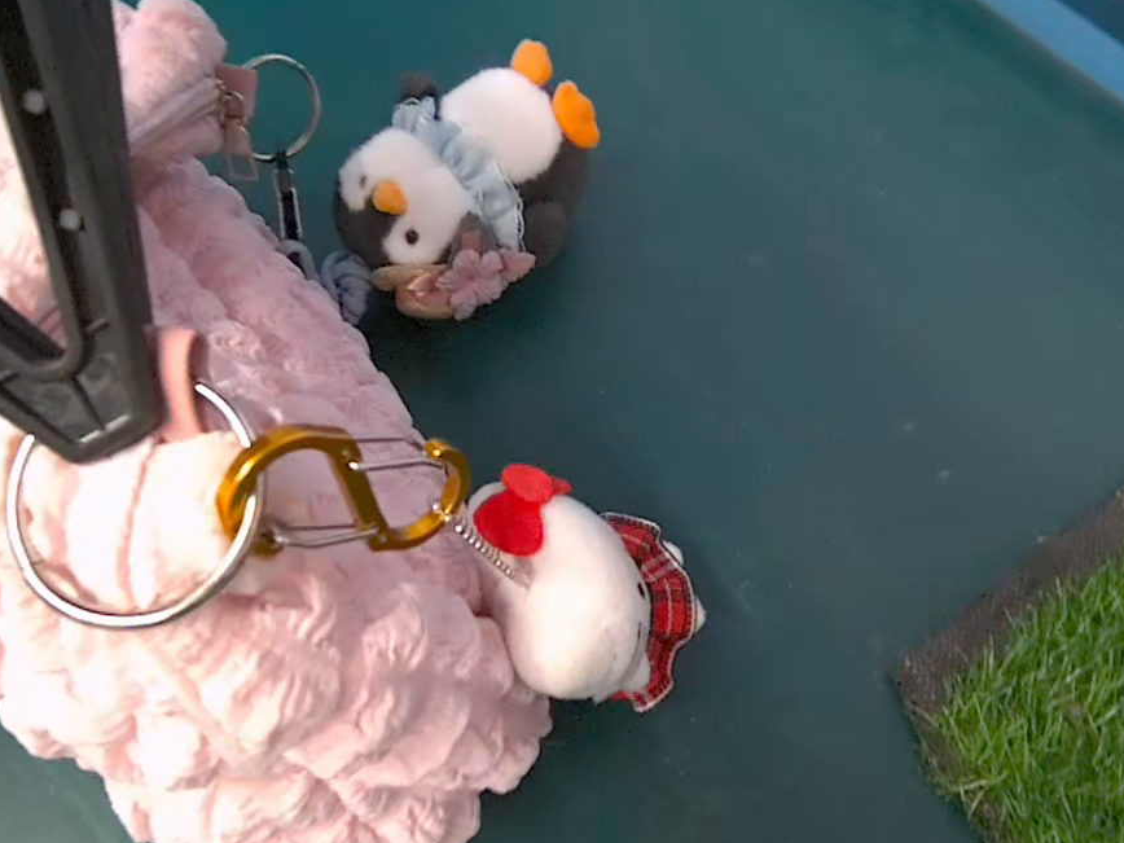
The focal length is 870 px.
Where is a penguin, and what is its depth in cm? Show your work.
Pixel: (404, 205)
Opposite edges: (350, 157), (590, 151)
Size in pixels = sqrt((590 - 350)^2 + (157 - 151)^2) = 240 px
Real size ≈ 10.0 cm
Depth = focal length * real size / size in pixels = 870 * 10.0 / 240 = 36.2 cm
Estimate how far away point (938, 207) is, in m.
0.444
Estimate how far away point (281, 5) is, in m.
0.513
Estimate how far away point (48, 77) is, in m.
0.121
